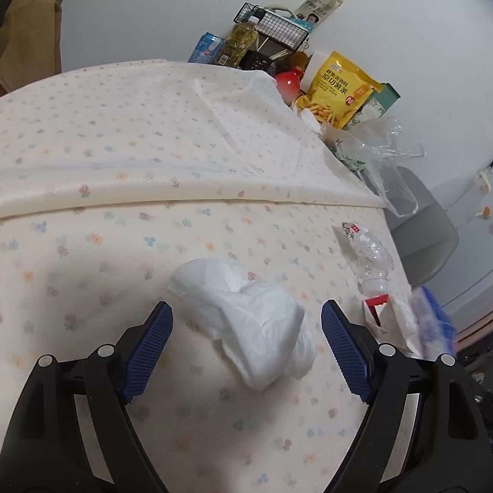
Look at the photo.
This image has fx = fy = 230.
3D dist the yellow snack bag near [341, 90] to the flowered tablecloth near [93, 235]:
79 centimetres
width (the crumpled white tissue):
5 centimetres
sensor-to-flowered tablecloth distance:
12 centimetres
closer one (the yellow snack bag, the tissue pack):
the tissue pack
